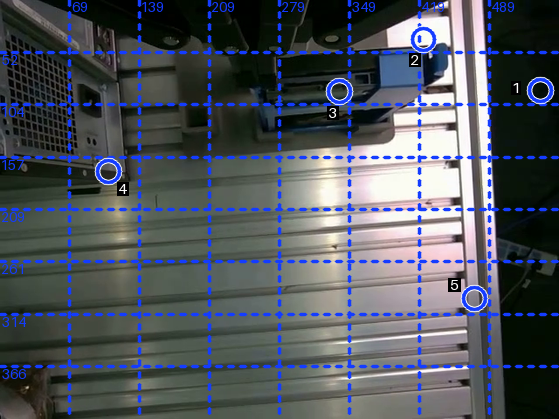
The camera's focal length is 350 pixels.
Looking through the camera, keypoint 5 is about three hundred seventy-two millimetres away.
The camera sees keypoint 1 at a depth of one thousand one hundred eighty-nine millimetres.
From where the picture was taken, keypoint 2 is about three hundred sixty-two millimetres away.
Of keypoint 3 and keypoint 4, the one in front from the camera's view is keypoint 3.
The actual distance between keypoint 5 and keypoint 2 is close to two hundred eighty-three millimetres.
